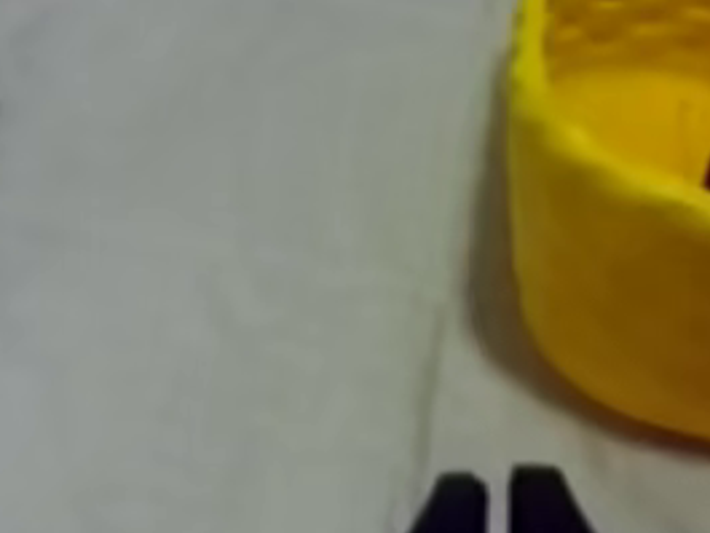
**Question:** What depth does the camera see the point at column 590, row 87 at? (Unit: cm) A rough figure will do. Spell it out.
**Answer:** forty-four centimetres

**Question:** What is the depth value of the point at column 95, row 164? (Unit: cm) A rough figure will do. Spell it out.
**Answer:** thirty-nine centimetres

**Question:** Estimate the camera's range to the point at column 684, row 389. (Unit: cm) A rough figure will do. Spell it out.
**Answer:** thirty centimetres

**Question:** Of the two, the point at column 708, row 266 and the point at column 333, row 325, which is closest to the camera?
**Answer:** the point at column 708, row 266

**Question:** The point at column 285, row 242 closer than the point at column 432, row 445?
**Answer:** nope

